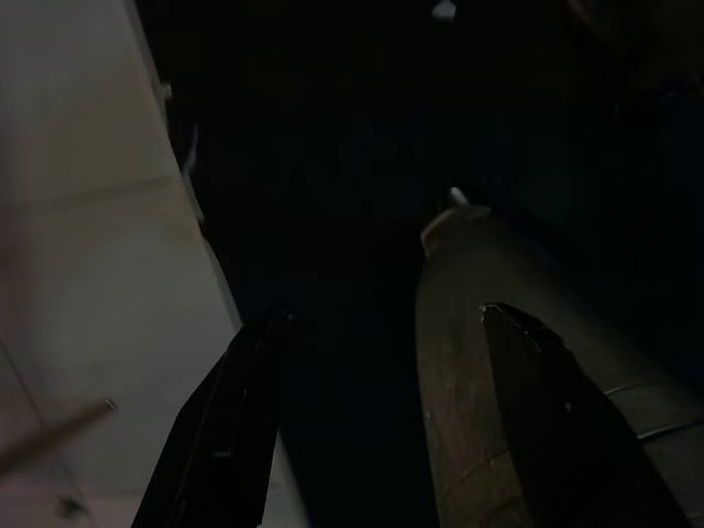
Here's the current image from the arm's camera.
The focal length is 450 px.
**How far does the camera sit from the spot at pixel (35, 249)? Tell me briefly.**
808 mm from the camera.

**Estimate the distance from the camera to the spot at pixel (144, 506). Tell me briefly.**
Roughly 63 mm from the viewpoint.

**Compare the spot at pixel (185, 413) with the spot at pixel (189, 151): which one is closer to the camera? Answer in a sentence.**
The spot at pixel (185, 413) is nearer.

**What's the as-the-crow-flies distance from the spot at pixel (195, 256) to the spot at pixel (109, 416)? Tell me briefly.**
approx 388 mm

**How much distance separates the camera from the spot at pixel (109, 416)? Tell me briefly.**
865 mm or so.

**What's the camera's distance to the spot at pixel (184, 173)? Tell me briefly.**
737 mm or so.

